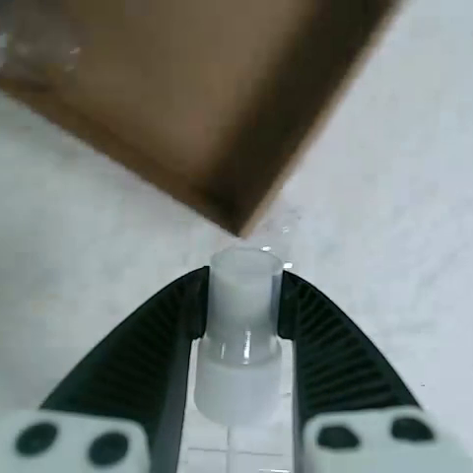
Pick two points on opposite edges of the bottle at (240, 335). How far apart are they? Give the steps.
Actual size ≈ 5.8 cm
Opposite edges: (235, 426), (245, 247)
Apparent size = sqrt((245 - 235)^2 + (426 - 247)^2) = 179 px
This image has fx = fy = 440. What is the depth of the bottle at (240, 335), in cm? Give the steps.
Depth = focal length * actual size / apparent size = 440 * 5.8 / 179 = 14.3 cm
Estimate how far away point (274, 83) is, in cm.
23.6
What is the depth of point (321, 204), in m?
0.25
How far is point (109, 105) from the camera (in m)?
0.23
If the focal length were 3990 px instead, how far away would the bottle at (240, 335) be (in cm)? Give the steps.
Depth = focal length * actual size / apparent size = 3990 * 5.8 / 179 = 129.3 cm
